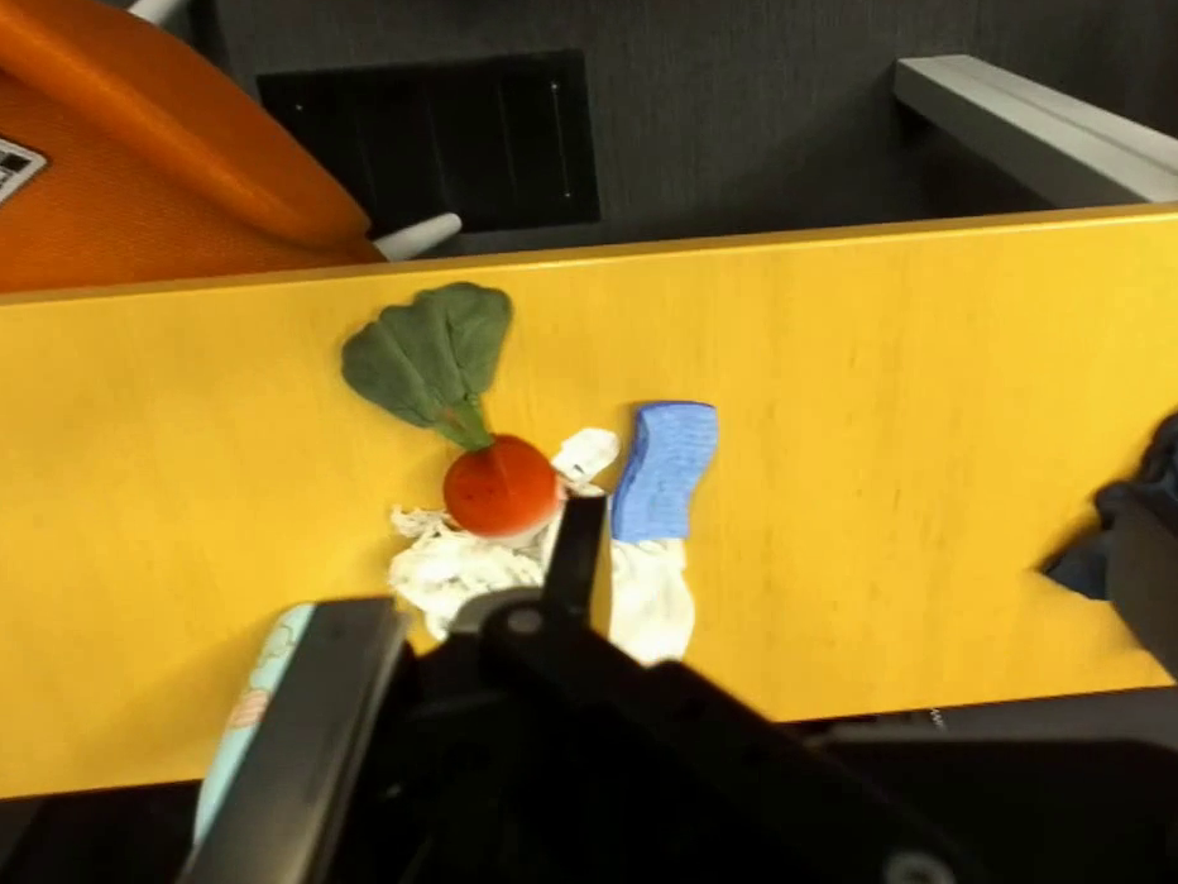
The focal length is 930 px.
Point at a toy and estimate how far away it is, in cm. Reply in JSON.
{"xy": [498, 484], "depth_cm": 62.4}
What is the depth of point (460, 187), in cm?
133.0
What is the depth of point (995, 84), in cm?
103.9
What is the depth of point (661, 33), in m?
1.252
